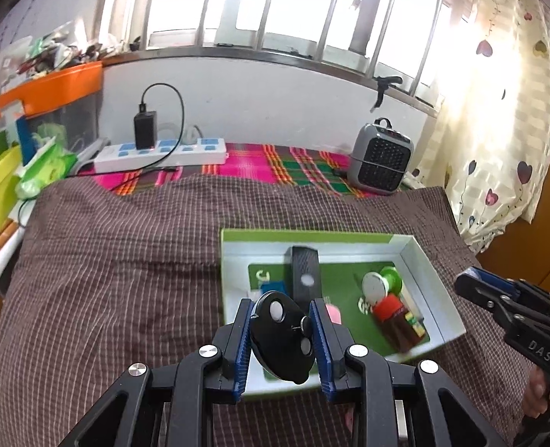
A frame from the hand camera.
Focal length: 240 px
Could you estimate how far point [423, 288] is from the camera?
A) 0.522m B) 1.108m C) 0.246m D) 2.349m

C) 0.246m

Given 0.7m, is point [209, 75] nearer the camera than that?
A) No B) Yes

B) Yes

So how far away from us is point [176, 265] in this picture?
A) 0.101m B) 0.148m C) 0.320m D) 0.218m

D) 0.218m

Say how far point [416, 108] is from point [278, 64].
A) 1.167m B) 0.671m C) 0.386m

C) 0.386m

